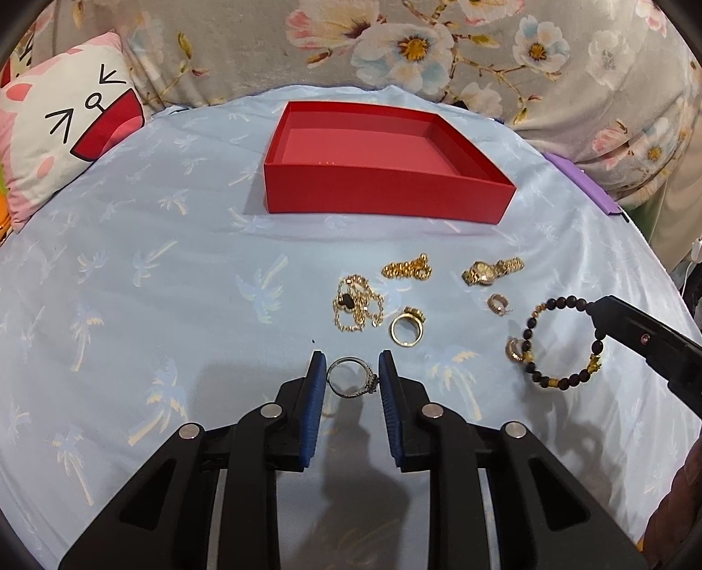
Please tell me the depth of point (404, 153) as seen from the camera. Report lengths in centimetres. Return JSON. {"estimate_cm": 35.1}
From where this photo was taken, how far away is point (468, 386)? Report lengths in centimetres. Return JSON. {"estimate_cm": 14.7}
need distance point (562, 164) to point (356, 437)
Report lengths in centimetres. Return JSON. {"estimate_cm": 79.3}
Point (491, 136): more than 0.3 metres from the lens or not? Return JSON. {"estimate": true}
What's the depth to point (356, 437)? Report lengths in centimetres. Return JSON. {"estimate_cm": 12.5}
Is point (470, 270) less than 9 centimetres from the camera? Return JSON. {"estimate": false}
